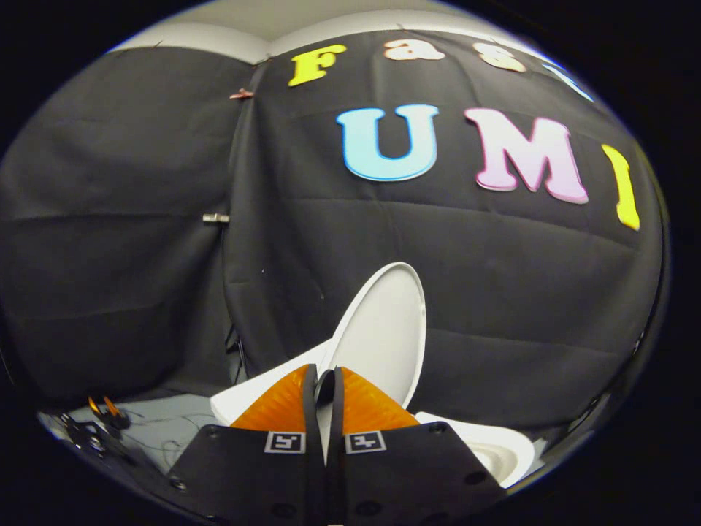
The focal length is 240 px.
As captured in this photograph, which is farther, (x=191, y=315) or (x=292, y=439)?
(x=191, y=315)

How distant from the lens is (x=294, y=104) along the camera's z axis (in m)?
0.766

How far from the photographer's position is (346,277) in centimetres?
77.4

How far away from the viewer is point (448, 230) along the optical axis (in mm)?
606

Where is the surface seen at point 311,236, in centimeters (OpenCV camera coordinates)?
(-13.3, -10.6, 80.8)

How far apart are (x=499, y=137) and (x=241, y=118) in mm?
999

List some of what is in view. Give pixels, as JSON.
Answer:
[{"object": "white toilet lid", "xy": [387, 336]}, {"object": "pale floor", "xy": [166, 427]}]

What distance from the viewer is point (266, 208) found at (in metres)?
0.900

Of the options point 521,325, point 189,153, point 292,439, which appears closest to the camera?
point 292,439

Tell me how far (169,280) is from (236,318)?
0.383 metres

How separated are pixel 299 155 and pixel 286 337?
0.883m

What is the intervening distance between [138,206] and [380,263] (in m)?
0.819

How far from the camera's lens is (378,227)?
2.302 ft

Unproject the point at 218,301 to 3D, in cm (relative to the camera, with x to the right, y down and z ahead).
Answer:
(-59.0, 19.5, 94.9)

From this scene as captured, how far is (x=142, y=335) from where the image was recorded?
602mm

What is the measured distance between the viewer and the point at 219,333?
3.072 feet

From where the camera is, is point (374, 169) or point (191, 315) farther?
point (191, 315)

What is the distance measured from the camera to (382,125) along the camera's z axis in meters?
0.638
